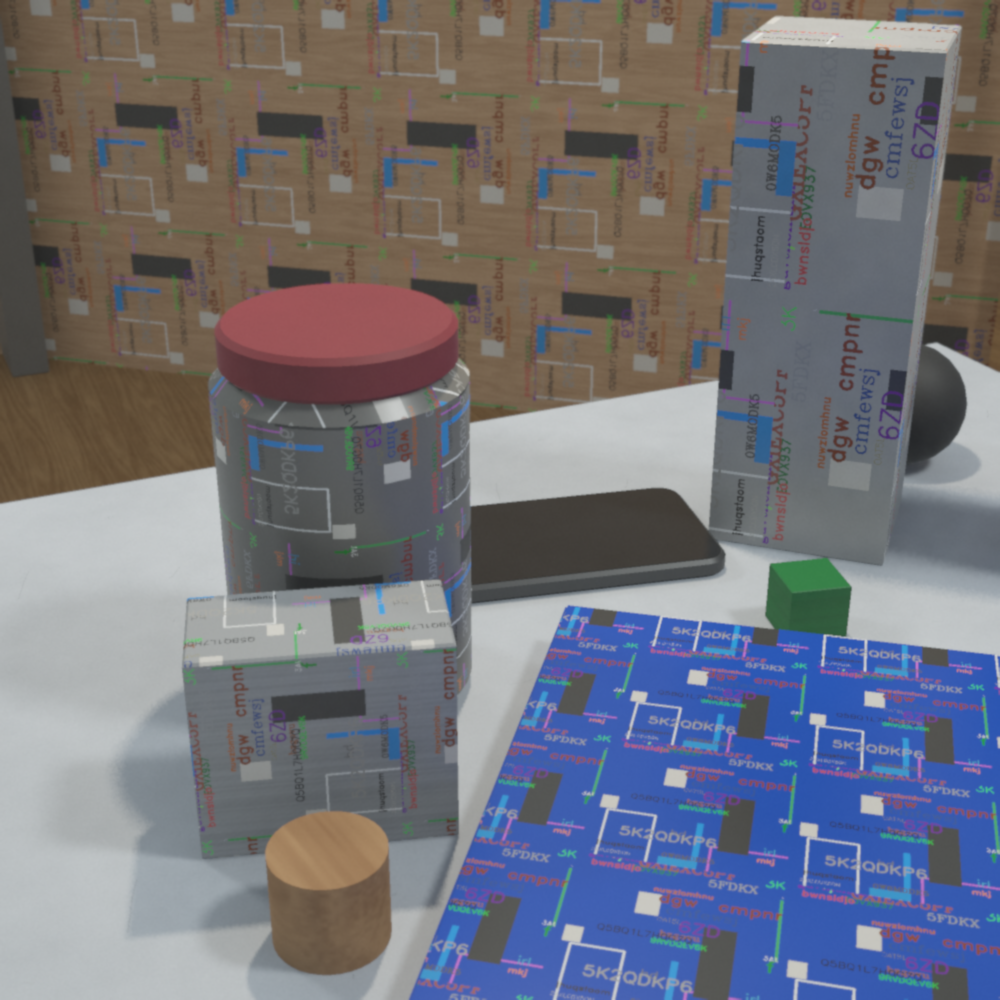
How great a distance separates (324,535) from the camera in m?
0.465

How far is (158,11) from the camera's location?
3.085 metres

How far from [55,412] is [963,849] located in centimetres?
301.5

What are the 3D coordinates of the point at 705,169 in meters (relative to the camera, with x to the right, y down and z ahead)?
(0.396, -0.638, 2.905)

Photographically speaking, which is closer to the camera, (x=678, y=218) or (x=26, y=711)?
(x=26, y=711)

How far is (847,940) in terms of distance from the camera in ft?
1.285

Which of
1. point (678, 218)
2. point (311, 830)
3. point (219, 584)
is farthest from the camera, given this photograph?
point (678, 218)

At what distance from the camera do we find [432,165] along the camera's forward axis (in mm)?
3057

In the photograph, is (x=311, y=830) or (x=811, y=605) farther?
(x=811, y=605)

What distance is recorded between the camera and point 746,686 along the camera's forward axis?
1.645ft

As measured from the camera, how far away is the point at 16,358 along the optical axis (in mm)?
3394

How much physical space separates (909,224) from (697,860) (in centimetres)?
26.0

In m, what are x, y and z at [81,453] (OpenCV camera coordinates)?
(-0.842, -0.094, 3.029)

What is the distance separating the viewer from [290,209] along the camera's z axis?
3.187 m

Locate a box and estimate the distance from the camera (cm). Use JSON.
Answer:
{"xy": [321, 711], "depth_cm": 43.0}

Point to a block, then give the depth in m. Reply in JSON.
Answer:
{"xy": [808, 597], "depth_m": 0.549}

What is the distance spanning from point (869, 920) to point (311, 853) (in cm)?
15.0

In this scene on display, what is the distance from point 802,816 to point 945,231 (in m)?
2.572

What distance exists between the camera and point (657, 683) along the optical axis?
50.3 cm
